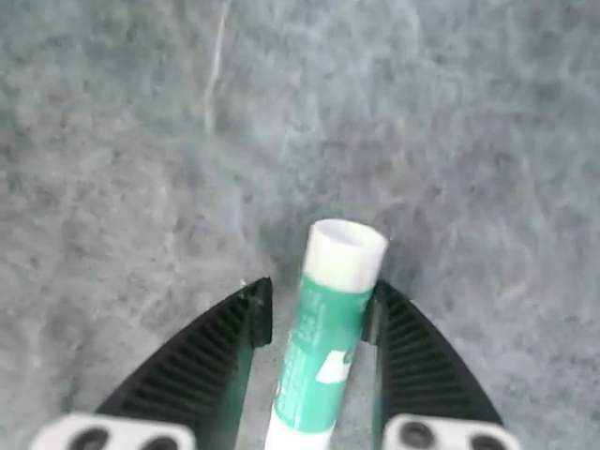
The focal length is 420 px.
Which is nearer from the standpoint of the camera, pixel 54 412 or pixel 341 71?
pixel 341 71

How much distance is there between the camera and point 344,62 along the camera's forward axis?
0.340ft

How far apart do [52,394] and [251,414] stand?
0.067 metres

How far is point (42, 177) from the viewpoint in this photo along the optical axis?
0.384 feet

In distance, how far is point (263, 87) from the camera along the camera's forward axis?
10.7cm

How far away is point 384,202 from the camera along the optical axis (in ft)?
0.376

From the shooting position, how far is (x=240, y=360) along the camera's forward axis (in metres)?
0.100

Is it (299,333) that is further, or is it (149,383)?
(299,333)

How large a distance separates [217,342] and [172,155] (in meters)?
0.050

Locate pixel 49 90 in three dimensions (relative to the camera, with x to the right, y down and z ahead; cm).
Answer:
(-6.7, -3.5, 10.9)

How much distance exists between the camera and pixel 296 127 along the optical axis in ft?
0.358

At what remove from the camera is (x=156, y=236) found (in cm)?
12.1

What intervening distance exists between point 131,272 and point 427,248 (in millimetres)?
86

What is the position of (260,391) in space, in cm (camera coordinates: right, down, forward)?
(-1.6, 5.3, 13.7)

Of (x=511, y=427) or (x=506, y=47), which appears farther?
(x=511, y=427)

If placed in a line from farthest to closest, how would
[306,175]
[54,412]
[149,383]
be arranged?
[54,412] > [306,175] > [149,383]

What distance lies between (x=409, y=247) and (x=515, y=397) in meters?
0.062

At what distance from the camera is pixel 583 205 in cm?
11.2

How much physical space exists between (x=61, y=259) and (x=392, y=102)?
0.104 m

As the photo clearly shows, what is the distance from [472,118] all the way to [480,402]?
2.61 inches

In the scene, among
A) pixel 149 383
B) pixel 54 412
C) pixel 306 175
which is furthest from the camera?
pixel 54 412

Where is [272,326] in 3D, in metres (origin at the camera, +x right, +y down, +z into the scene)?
(-0.010, 0.029, 0.119)

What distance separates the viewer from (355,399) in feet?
0.454
